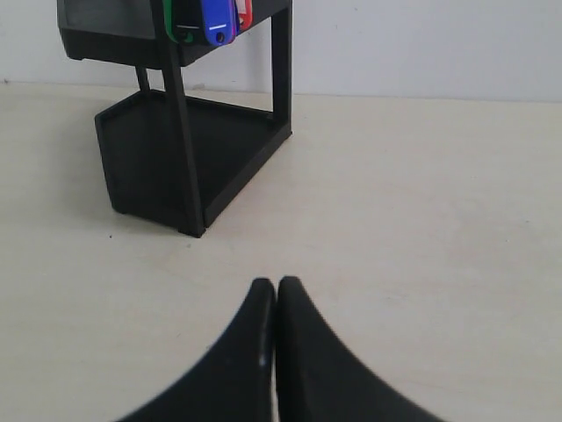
The estimated distance from the point at (496,15) to the tags near (212,19) is 44.8cm.
The estimated depth of the tags near (212,19) from the camera is 28.5cm.
The point at (307,353) appears at a camera distance of 7.9cm.
Of the point at (136,315) and the point at (496,15), the lower depth value goes to the point at (136,315).
A straight line from the point at (353,159) to the point at (528,74) would be 30.2cm long.
Of the point at (528,74) and the point at (353,159), the one sitting further away is the point at (528,74).
For the point at (320,59) versus the point at (276,228), the deeper object is the point at (320,59).
A straight line from the point at (136,315) to the point at (307,353) would be 28.6cm long.
